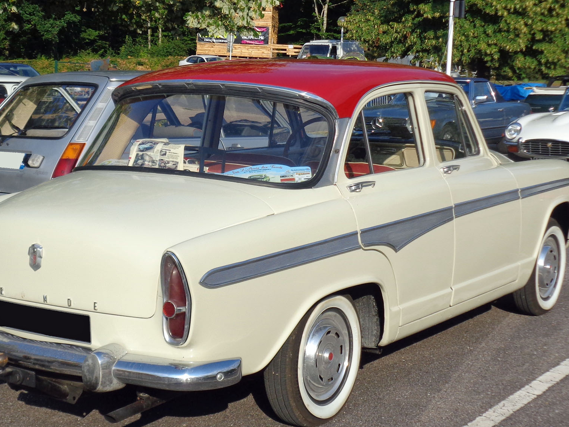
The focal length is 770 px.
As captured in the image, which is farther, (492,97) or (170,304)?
(492,97)

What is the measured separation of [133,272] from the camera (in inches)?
124

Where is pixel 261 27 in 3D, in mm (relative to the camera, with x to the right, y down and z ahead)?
(-1377, -10955, 45698)

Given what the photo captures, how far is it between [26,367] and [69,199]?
2.64 feet

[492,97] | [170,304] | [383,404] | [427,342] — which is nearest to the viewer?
[170,304]

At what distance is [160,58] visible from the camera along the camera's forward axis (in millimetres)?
49300

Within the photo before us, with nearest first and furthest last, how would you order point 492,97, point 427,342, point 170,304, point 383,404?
point 170,304 → point 383,404 → point 427,342 → point 492,97

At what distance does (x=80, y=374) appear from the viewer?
10.3 feet

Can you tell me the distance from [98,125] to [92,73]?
671mm

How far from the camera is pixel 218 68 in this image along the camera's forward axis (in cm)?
448

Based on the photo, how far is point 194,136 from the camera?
4.28 meters

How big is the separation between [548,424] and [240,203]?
1.88 m

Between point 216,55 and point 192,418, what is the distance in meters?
43.6

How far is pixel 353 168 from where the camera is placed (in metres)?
4.00

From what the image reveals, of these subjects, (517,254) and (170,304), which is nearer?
(170,304)

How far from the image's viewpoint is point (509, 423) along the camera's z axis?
12.7 feet

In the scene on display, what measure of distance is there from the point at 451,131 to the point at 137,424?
8.64 ft

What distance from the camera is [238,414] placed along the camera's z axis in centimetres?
390

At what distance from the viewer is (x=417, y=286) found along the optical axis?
418 cm

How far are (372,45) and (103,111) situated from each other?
22998 mm

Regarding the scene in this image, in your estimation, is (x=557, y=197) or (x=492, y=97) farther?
(x=492, y=97)

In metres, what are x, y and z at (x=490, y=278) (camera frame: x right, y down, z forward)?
(1.28, 0.41, 4.85)

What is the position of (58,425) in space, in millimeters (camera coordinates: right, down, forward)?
(-1101, 1033, 3739)
